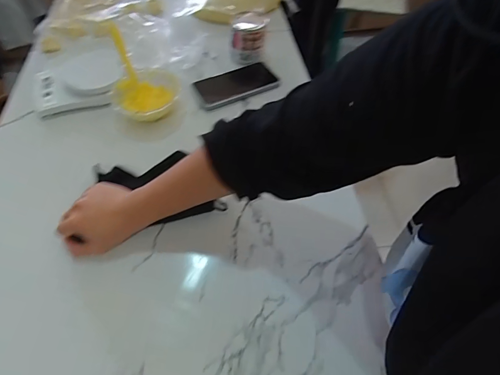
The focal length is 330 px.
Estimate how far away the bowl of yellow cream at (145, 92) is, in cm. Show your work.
Endpoints: (113, 95), (177, 95)
True size ~ 11.9 cm
Size in the image = 177 - 113 = 64 px
Distance from the camera = focal length * true size / size in the image = 330 * 11.9 / 64 = 61.4 cm
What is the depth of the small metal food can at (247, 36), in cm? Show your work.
Endpoints: (252, 12), (241, 65)
True size ~ 11.3 cm
Size in the image = sqrt((252 - 241)**2 + (65 - 12)**2) = 54 px
Distance from the camera = focal length * true size / size in the image = 330 * 11.3 / 54 = 69.1 cm
